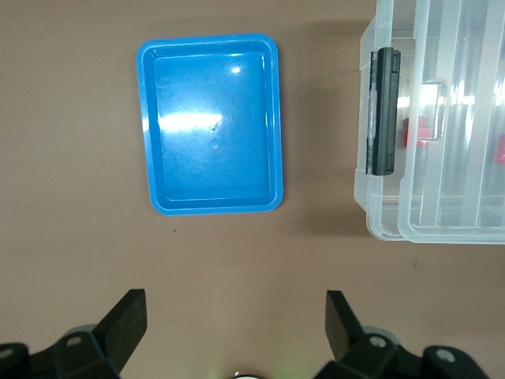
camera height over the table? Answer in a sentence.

The camera is at 0.624 m.

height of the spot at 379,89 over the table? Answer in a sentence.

It's 0.172 m up.

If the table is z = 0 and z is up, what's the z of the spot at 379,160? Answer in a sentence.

It's 0.175 m up.

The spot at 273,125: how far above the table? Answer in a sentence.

It's 0.026 m up.

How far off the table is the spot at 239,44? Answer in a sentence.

It's 0.021 m up.

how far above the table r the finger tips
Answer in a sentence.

The drop is 0.474 m.

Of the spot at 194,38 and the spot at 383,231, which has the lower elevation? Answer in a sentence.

The spot at 194,38 is lower.

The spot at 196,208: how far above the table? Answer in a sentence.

It's 0.023 m up.

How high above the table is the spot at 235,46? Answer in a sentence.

Its height is 0.017 m.

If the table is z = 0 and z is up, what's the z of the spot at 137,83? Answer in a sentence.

It's 0.000 m up.

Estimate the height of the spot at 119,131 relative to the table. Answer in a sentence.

It's 0.000 m up.

